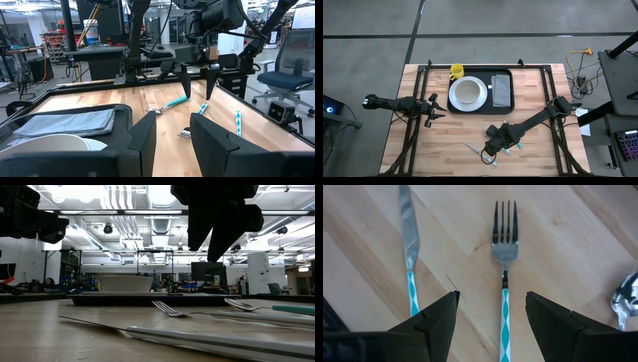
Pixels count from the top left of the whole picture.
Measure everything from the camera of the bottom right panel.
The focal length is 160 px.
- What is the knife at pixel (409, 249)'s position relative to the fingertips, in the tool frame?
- Move 9.6 cm to the left, 1.5 cm up and 9.5 cm forward.
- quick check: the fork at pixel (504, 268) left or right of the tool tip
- Right!
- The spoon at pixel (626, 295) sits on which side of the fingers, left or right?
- It's right for the spoon at pixel (626, 295).
